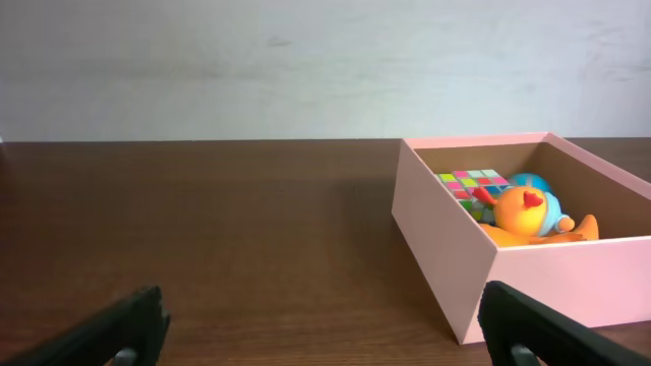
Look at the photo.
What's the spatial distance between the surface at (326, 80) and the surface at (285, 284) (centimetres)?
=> 38.1 cm
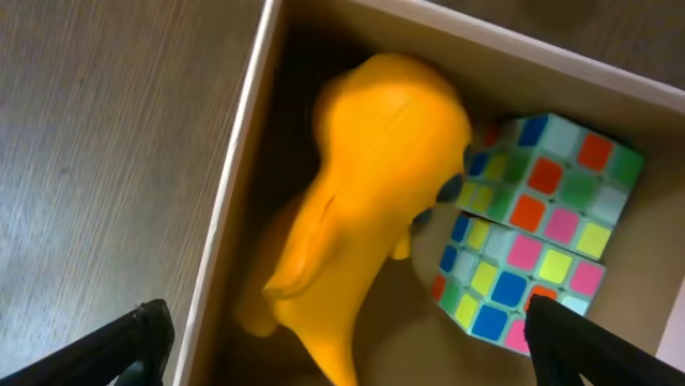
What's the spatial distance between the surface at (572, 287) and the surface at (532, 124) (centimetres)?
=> 8.5 cm
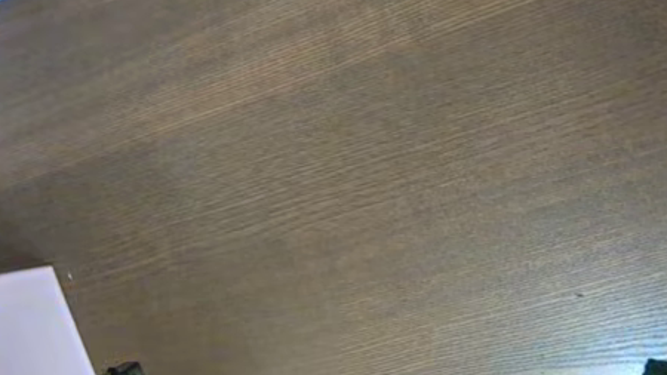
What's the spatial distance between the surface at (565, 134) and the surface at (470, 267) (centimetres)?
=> 11.6 cm
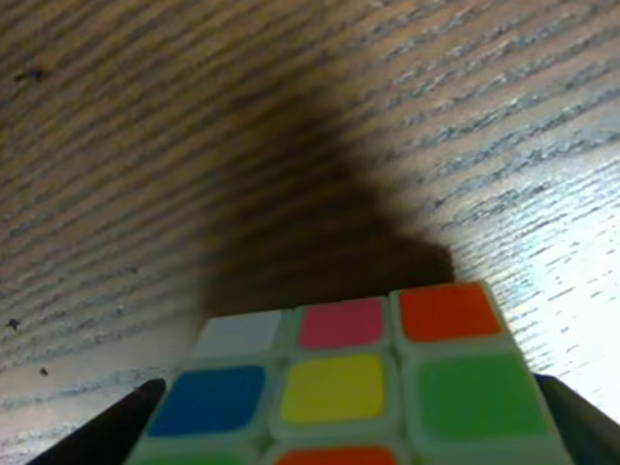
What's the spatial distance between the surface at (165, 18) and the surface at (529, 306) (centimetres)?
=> 8.9 cm
